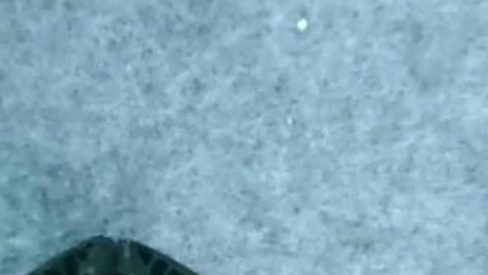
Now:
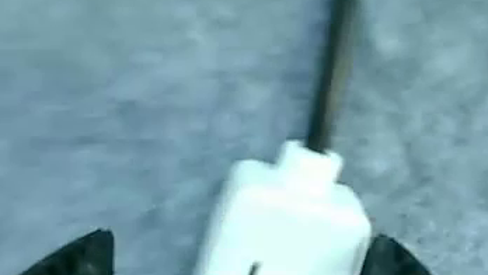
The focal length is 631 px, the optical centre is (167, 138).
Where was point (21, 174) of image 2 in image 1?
out of view
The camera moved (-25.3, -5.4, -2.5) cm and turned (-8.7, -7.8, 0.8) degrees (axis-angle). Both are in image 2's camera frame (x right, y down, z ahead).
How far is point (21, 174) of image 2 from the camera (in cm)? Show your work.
In image 1: out of view, so can't triangulate
Depth ≈ 14.7 cm
